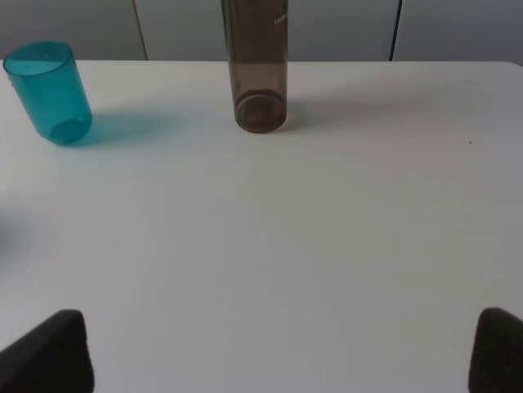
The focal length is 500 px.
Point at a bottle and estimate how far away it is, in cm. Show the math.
Location: (257, 70)
Endpoints: (229, 66), (287, 66)
Size in pixels = 287 - 229 = 58 px
True size ≈ 5.4 cm
Distance from the camera = focal length * true size / size in pixels = 500 * 5.4 / 58 = 46.6 cm
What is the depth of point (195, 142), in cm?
48.7
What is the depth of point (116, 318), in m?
0.346
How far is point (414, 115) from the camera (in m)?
0.507
